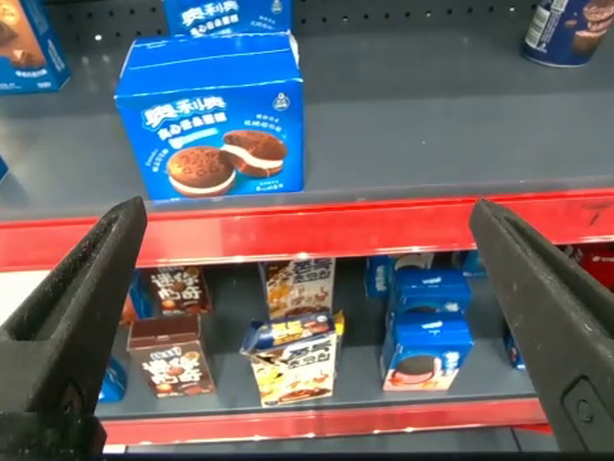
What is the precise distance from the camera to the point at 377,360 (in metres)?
0.63

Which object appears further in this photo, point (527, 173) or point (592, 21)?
point (592, 21)

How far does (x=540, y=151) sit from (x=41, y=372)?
0.33 m

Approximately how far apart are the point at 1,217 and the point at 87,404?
26.0cm

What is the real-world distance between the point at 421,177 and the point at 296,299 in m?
0.39

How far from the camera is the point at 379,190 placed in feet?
0.92

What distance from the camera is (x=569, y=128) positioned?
0.34 m

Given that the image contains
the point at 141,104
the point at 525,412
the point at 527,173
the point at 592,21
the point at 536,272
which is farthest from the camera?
the point at 525,412

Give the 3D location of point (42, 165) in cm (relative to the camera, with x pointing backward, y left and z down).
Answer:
(-31.9, 21.2, -5.2)

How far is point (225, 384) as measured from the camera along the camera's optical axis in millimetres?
614

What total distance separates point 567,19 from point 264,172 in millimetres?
332

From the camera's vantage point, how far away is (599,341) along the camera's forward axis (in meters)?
0.08

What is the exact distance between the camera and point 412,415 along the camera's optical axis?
593mm

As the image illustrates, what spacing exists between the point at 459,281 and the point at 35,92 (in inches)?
21.57

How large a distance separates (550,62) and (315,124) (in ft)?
0.80

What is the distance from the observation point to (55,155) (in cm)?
32.8

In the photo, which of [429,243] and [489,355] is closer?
[429,243]

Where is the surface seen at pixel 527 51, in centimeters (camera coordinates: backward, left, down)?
(-42.4, -21.3, -17.3)

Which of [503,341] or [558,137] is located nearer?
[558,137]

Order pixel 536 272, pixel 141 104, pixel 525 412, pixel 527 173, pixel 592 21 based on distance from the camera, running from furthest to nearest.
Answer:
pixel 525 412 > pixel 592 21 > pixel 527 173 > pixel 141 104 > pixel 536 272

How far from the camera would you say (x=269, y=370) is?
1.726 feet

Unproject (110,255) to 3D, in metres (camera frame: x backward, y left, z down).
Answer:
(-0.096, 0.047, 0.006)

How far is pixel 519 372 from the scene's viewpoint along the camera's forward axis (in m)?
0.60
